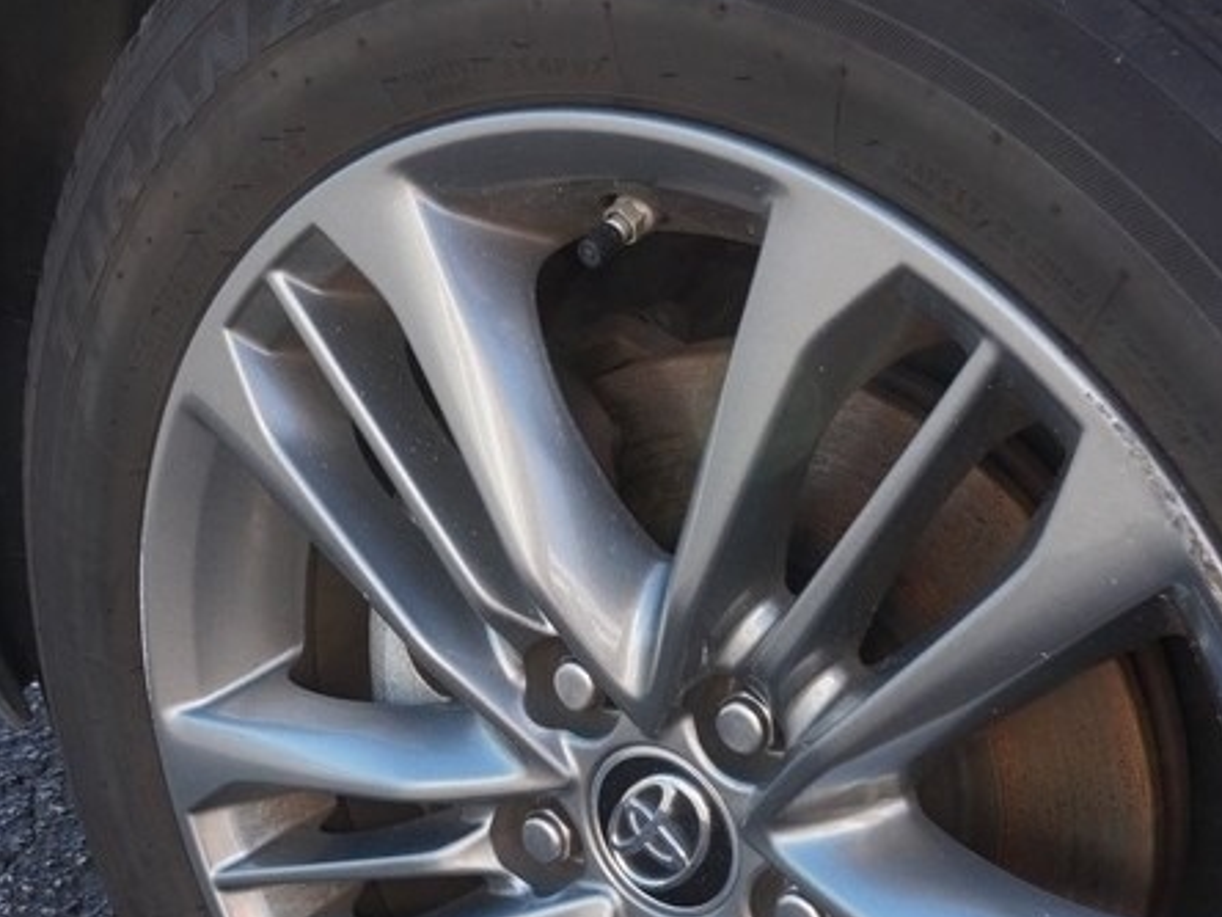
Input: distance from camera to the surface at (x=686, y=273)? A rough figure will do. Answer in a sentence.
Output: It's 1.15 m away.
Input: Taking 2 m as the threshold, is the brake rotor seen at (x=1019, y=764) beyond it from the camera?
Output: no
Input: distance camera the silver alloy wheel seen at (x=727, y=799)
A rough figure will do. Answer in a sentence.
Output: The depth is 1.11 m.
Input: What's the depth of the surface at (x=934, y=166) in this frame? A rough figure will do. Tell me briefly.
Output: Depth: 0.98 m.
Input: Where along the depth axis is the car wheel seen at (x=961, y=709), counting from the camera? A rough figure will do. Tell me briefly.
Output: 1.05 m.
Input: The surface at (x=1113, y=706) — depth? A rough figure will do. Tell me briefly.
Output: About 1.09 m from the camera.
Input: If you measured straight from the brake rotor seen at (x=1019, y=764) to the silver alloy wheel seen at (x=727, y=799) with a ruler, what would you get? A rough figure will do. Answer in a sentence.
Output: It's about 0.10 m.
Input: How far is the surface at (x=125, y=235) from where the picture was taken? A rough figure will do. Tell me briefly.
Output: About 1.16 m from the camera.
